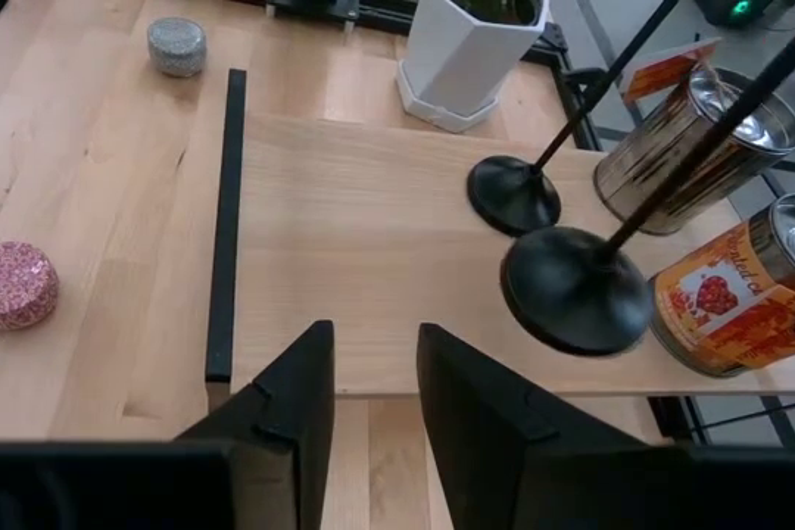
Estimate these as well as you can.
Q1. Where is the pink patterned disc at (x=6, y=278) left-right relative to the gripper fingers, and how far?
(1) right 249 mm (2) left 249 mm
A1. (2) left 249 mm

Q2. Where is the orange label at (x=726, y=308) left-right relative to the gripper fingers, and how far?
(1) left 201 mm (2) right 201 mm
A2. (2) right 201 mm

Q3. From the tips of the fingers, how far forward along the approach axis is the orange label at (x=726, y=308)?
(1) 137 mm (2) 276 mm
A3. (1) 137 mm

